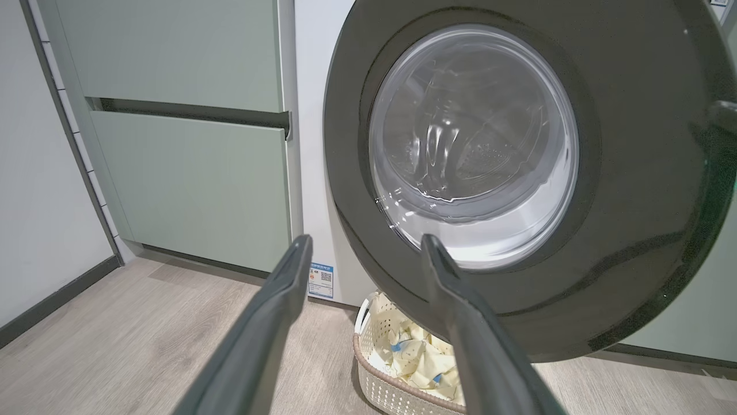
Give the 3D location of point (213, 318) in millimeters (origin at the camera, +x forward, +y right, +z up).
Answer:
(720, -395, -306)

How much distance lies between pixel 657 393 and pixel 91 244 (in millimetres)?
1488

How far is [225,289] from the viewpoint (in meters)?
0.812

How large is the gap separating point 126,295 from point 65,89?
0.561m

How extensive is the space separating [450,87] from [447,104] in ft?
0.089

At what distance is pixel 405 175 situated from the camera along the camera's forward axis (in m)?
0.533

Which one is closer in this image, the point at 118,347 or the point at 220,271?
the point at 118,347

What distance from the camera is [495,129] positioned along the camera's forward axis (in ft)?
1.496

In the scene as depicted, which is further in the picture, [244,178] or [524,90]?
[244,178]

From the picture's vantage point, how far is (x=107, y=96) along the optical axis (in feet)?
2.006

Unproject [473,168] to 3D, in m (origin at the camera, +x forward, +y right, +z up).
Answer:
(0.495, 0.186, 0.055)

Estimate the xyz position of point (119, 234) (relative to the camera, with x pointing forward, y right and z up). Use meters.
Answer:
(0.861, -0.776, -0.109)

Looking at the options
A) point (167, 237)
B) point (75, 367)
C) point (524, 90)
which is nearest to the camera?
point (524, 90)

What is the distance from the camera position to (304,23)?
43.5 cm

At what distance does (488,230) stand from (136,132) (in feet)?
2.613

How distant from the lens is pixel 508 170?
0.478 meters

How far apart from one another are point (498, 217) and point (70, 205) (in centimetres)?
108.3

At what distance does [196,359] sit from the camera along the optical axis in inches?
24.32

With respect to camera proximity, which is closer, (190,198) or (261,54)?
(261,54)

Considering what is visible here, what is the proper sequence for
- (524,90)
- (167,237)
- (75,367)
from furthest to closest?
1. (167,237)
2. (75,367)
3. (524,90)

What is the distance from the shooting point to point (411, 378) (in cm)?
49.9

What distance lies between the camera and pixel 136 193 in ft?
2.403

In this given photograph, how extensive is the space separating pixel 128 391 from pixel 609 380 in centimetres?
101.4
